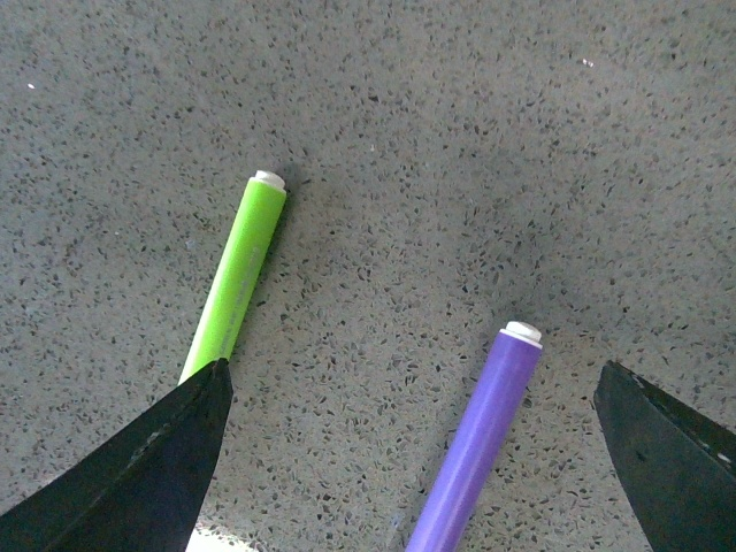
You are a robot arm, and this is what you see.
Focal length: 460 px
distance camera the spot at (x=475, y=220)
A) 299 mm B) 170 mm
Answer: B)
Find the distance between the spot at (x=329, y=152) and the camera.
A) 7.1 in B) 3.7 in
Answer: A)
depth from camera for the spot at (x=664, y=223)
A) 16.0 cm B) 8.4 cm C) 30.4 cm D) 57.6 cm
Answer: A)
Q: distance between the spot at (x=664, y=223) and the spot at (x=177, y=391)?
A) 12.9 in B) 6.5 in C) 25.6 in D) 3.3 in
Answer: B)
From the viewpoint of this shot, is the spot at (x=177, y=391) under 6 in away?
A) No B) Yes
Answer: B)
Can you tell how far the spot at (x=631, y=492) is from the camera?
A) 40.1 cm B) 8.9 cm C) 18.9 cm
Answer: B)
